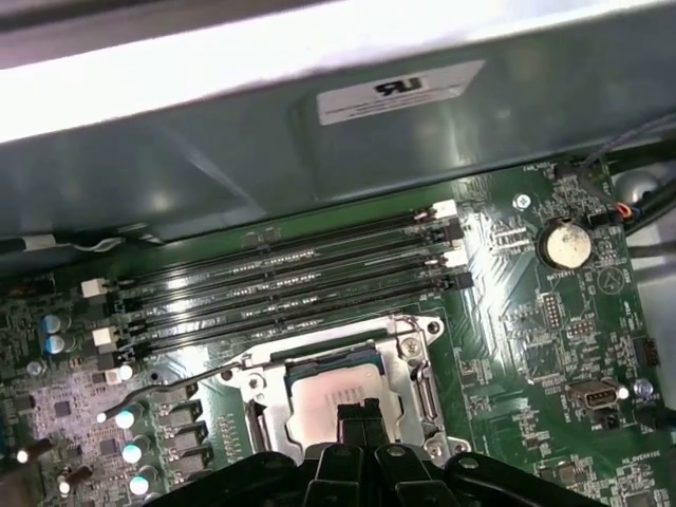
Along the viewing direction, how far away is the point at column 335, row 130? 9.2 cm
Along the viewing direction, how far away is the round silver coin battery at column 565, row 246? 18.3 cm
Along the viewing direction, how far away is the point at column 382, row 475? 9.9 cm
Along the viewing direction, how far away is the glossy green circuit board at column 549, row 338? 18.9 cm
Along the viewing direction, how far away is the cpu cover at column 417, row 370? 18.2 cm
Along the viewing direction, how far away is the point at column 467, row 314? 18.8 cm
